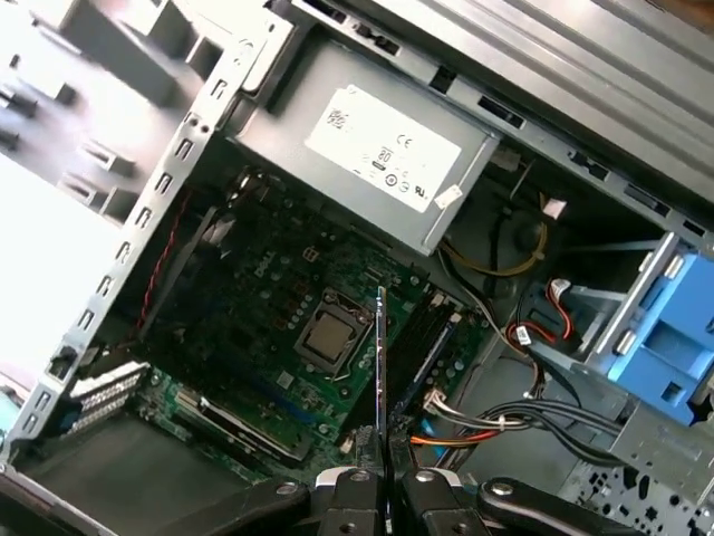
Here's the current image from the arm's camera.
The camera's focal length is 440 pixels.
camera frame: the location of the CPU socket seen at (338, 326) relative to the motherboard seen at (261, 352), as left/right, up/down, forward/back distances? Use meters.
Right by 0.070 meters, up by 0.025 meters and back by 0.010 meters

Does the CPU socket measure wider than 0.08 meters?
Nope

